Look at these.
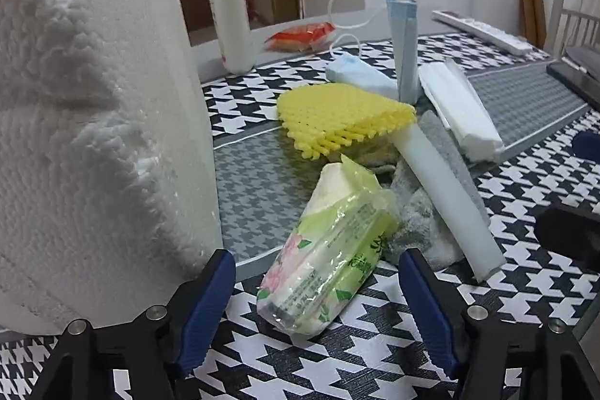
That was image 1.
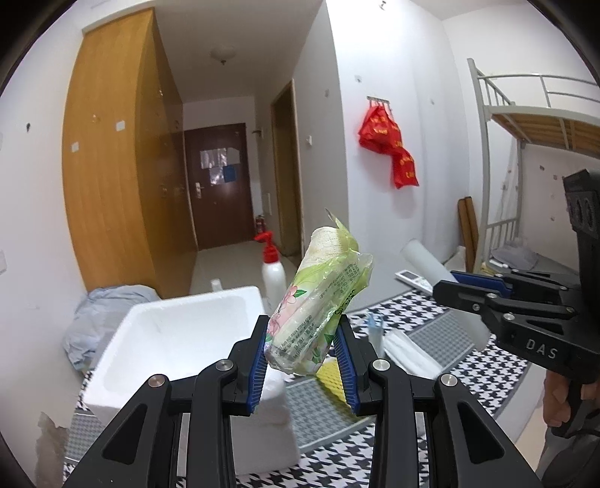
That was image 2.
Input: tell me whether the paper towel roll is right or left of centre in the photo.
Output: Right
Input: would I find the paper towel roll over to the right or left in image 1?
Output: Left
